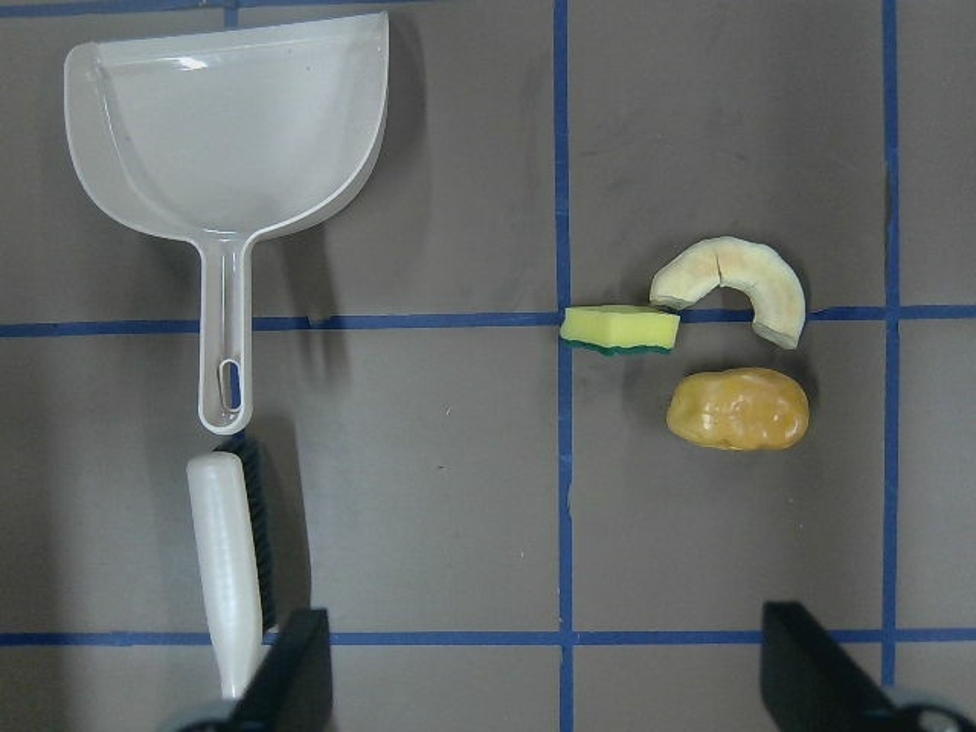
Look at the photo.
Of the two sideways gaps around the handle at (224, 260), is the gap to the left border the larger one? No.
Is the gripper's left side, from the camera's view, the side facing the handle? Yes.
